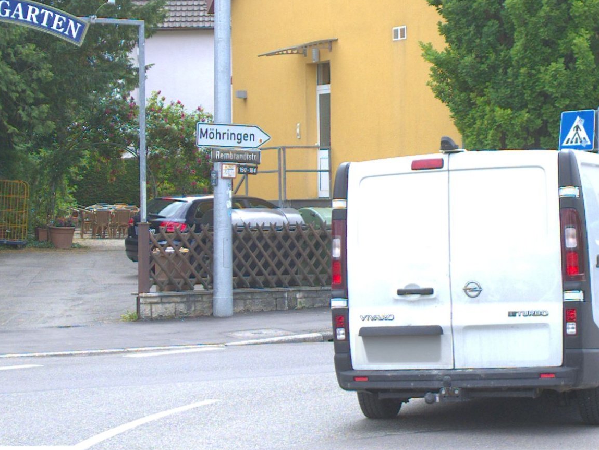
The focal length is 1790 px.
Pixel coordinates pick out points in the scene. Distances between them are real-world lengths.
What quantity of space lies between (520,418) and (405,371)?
1585 mm

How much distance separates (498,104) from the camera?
2810 cm

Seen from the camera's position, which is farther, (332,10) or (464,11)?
(332,10)

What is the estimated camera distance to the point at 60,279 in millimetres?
30669

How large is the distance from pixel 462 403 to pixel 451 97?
17.2 m

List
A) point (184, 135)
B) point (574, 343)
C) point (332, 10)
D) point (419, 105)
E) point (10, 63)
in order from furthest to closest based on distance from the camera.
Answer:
point (184, 135)
point (10, 63)
point (332, 10)
point (419, 105)
point (574, 343)

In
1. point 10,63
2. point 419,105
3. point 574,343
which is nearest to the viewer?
point 574,343

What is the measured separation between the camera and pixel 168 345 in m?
21.4

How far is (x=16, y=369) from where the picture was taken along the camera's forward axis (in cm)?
1847

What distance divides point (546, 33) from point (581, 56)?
2.14ft

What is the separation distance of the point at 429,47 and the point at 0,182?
1099 cm

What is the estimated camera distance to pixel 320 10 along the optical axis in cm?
3494

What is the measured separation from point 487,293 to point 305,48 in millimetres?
23836

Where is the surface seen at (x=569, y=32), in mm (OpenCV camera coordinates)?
(4069, -2878, 27089)

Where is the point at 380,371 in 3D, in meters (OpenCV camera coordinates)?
(0.55, 0.99, 12.17)

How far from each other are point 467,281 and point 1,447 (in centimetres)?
335

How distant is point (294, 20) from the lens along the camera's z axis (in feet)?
118

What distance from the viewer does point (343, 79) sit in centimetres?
3730

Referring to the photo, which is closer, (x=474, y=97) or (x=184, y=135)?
(x=474, y=97)

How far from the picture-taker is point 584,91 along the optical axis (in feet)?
88.1

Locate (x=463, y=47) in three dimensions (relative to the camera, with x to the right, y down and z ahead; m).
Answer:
(2.79, -3.00, 30.45)

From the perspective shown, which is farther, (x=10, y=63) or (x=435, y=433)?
(x=10, y=63)

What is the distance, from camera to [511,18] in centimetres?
2878
